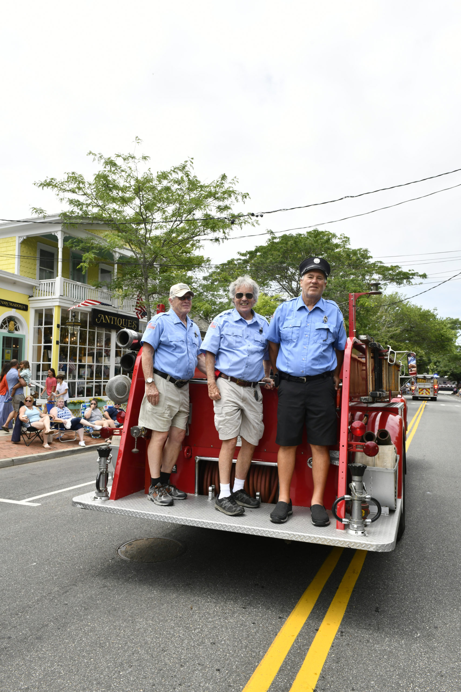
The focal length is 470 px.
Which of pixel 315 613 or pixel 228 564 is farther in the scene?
pixel 228 564

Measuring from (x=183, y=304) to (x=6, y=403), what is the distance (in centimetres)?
1012

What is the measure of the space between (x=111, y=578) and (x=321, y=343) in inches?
95.4

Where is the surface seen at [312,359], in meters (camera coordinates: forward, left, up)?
(3.59, -0.62, -0.10)

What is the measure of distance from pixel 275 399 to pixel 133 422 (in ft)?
4.06

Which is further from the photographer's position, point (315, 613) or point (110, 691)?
point (315, 613)

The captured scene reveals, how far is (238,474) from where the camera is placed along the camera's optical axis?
3797 mm

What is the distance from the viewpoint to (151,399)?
3.88 metres

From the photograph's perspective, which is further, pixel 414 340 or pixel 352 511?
pixel 414 340

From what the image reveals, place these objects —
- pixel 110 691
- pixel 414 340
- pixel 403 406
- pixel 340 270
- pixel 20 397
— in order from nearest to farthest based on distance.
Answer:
1. pixel 110 691
2. pixel 403 406
3. pixel 20 397
4. pixel 340 270
5. pixel 414 340

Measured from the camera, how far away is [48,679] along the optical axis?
2422 millimetres

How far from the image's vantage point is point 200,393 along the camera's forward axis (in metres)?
4.21

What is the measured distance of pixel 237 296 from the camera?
3.94 m

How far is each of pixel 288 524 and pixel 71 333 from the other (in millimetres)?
16892

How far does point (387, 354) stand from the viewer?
5.54 m

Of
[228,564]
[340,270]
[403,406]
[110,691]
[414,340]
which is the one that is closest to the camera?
[110,691]

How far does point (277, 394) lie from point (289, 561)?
1.44 metres

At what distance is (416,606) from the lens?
328 cm

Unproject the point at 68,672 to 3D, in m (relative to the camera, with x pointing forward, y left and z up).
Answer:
(2.47, 0.85, -1.71)

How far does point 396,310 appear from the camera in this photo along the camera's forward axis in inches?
1720

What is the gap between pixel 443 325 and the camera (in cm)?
5406

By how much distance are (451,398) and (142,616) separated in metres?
51.0

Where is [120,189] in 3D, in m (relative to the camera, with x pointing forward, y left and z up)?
(15.45, 3.62, 5.11)
